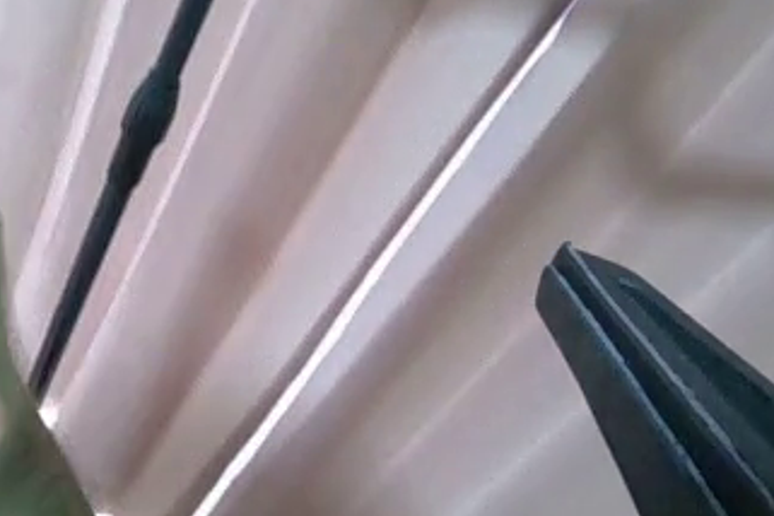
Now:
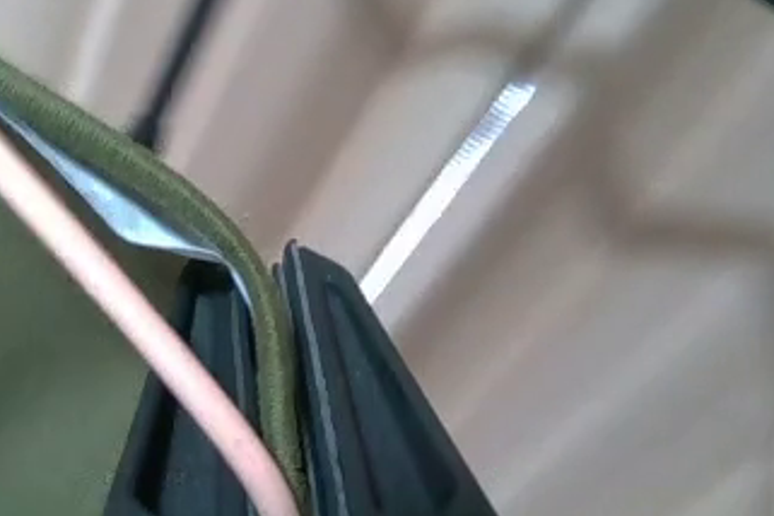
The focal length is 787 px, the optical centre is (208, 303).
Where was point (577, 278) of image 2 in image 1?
[608, 230]
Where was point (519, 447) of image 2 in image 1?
[546, 402]
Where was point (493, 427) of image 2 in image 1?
[520, 383]
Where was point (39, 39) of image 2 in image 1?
[62, 1]
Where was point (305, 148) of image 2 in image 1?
[327, 101]
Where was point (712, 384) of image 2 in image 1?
[747, 337]
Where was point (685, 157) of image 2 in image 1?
[724, 103]
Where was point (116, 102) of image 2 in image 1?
[136, 58]
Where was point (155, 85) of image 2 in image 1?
[175, 39]
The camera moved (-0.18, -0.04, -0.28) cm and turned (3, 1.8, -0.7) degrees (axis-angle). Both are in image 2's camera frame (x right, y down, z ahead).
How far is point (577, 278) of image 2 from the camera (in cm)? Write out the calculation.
Match in image 1: (608, 230)
Lens distortion: small
With the camera's turn undone = (608, 230) rotated by (-3, -1.8, 0.7) degrees = (577, 277)
Parallax in y = 277 - 278 = -1 px, too small to triangulate
Depth by eye ≈ 53.4 cm
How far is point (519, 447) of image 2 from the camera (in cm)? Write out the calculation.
Match in image 1: (546, 402)
Lens distortion: small
With the camera's turn undone = (546, 402) rotated by (-3, -1.8, 0.7) degrees = (518, 447)
Parallax in x = 518 - 519 = -1 px, too small to triangulate
Depth by eye ≈ 60.5 cm
